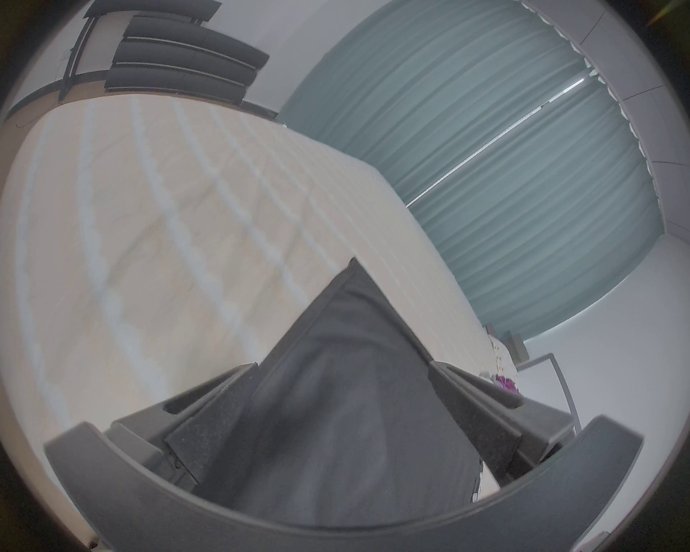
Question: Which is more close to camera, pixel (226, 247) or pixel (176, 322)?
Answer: pixel (176, 322)

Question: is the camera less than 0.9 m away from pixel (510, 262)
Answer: no

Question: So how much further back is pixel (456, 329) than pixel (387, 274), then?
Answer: 0.192 m

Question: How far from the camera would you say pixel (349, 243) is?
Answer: 0.333 m

